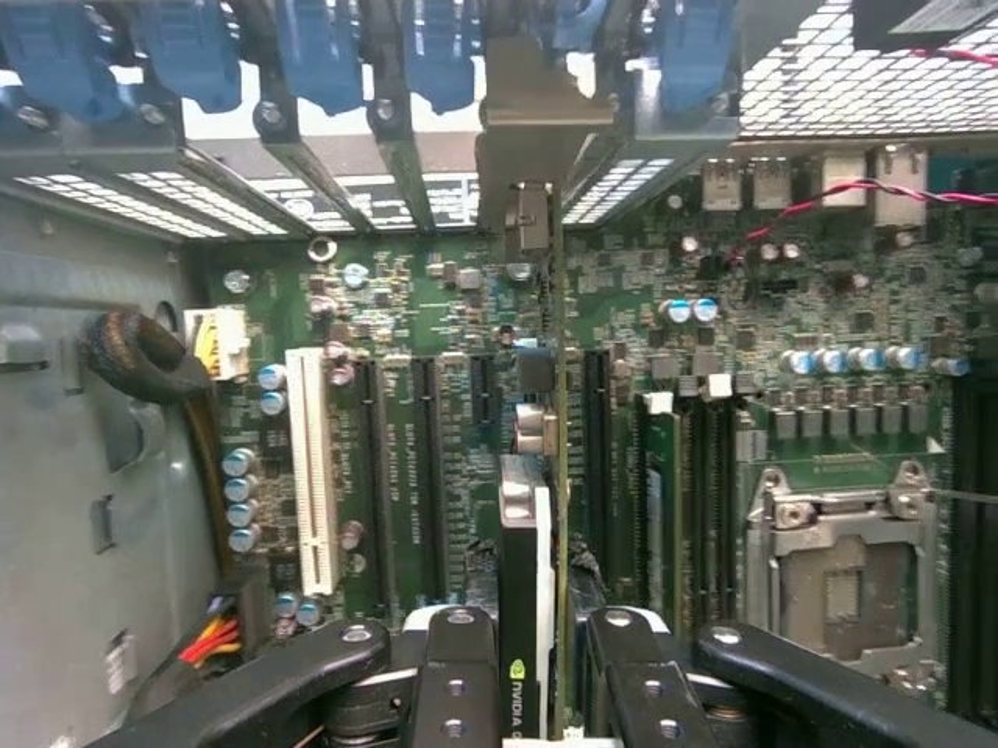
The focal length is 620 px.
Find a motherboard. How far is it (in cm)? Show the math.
Pixel: (760, 385)
Edges: (230, 380), (949, 450)
Size in the image = √((949 - 230)² + (450 - 380)²) = 722 px
Actual size ≈ 27.2 cm
Depth = focal length · actual size / size in the image = 620 · 27.2 / 722 = 23.4 cm
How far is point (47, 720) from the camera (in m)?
0.138
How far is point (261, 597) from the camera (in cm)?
21.5
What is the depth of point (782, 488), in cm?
23.2
